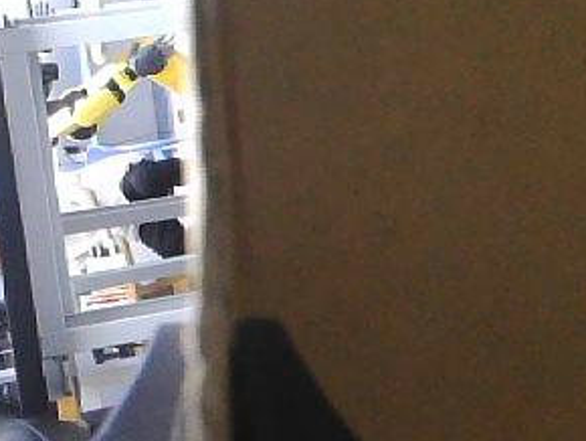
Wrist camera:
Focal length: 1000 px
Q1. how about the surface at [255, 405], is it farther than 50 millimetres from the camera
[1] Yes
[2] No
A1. [1]

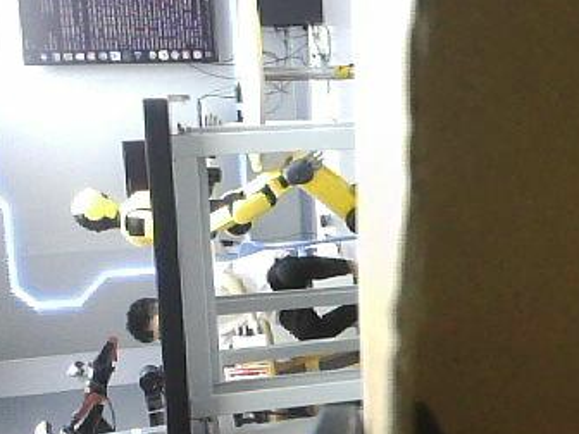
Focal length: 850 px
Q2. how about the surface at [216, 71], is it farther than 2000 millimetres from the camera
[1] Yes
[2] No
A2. [1]

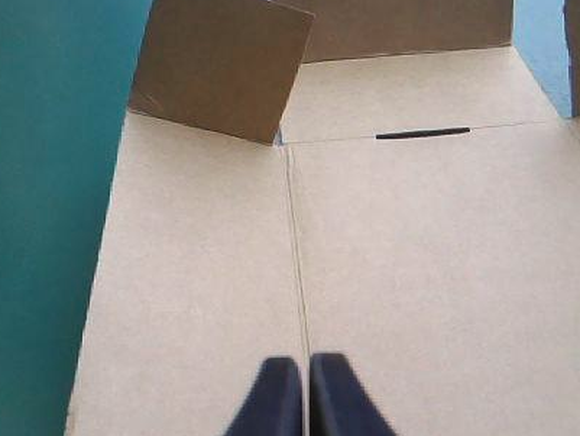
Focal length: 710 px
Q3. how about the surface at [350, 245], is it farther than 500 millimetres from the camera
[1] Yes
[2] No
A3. [2]

